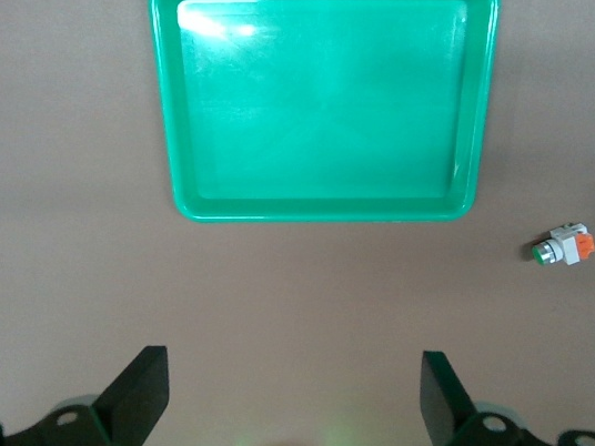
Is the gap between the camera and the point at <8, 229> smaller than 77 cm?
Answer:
yes
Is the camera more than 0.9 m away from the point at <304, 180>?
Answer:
no
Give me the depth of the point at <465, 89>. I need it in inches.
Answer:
17.5 in
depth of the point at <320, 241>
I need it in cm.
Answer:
52.9 cm
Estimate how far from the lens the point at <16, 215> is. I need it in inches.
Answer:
20.7 in
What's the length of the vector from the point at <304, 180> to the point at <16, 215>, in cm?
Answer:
34.5 cm
